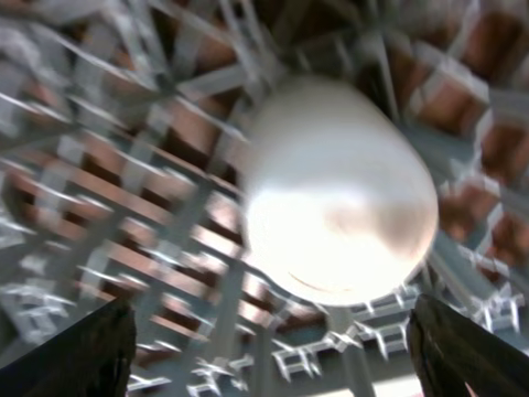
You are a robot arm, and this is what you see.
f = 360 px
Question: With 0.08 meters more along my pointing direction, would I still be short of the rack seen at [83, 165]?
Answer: Yes.

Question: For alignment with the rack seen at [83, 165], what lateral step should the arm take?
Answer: That's 0.11 meters left.

